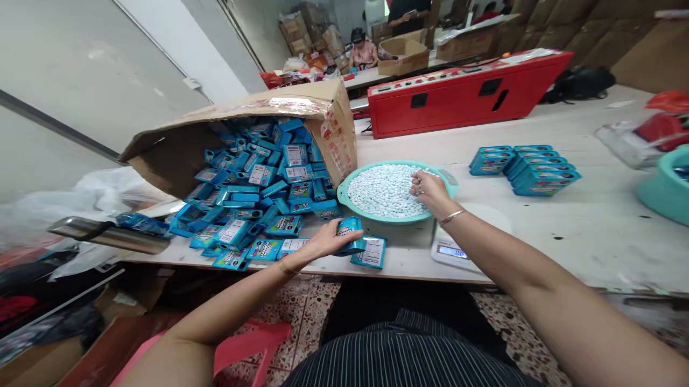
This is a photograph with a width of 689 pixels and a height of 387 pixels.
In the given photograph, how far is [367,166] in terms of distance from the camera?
0.600 m

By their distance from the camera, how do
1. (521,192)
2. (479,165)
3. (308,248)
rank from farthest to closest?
(479,165) → (521,192) → (308,248)

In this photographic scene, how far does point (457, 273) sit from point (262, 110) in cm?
62.7

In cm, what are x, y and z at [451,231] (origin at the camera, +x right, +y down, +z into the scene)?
(21.6, 9.6, 32.3)

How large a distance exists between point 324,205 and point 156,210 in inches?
32.97

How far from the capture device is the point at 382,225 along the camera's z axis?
503mm

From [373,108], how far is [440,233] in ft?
2.394

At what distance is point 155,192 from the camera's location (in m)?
0.819

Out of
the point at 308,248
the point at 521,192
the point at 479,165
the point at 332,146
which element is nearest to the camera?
the point at 308,248

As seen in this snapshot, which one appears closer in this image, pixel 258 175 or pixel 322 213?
pixel 322 213

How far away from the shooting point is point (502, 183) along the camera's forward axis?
1.830ft

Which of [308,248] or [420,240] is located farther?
[420,240]

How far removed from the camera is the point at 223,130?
756mm

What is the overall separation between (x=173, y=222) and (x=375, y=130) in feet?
3.488

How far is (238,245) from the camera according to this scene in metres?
0.531

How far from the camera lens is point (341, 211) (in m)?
0.575

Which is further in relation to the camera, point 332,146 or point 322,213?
point 322,213

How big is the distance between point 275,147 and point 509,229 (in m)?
0.784

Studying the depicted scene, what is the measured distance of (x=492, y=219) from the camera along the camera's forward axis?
17.69 inches

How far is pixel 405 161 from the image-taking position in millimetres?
586

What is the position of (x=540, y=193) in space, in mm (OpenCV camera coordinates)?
(577, -2, 484)

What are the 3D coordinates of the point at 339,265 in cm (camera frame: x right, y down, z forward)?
(0.1, 26.2, 46.8)

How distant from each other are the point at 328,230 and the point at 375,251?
0.537 ft
